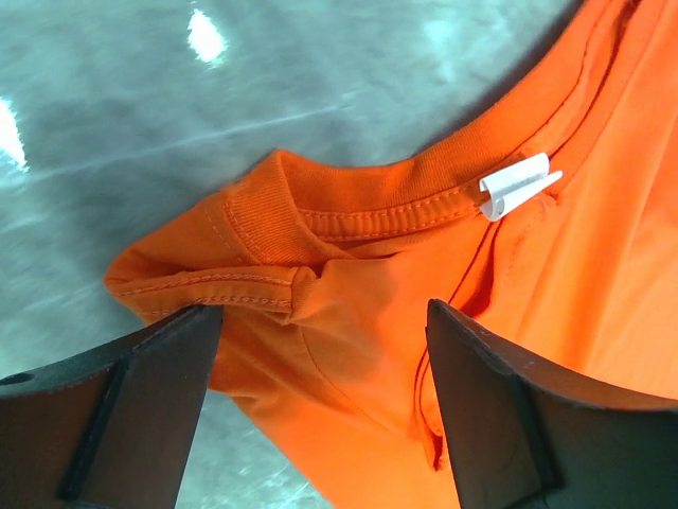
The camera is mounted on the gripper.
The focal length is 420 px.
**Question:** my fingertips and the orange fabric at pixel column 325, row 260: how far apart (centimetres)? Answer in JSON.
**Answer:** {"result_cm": 1.7}

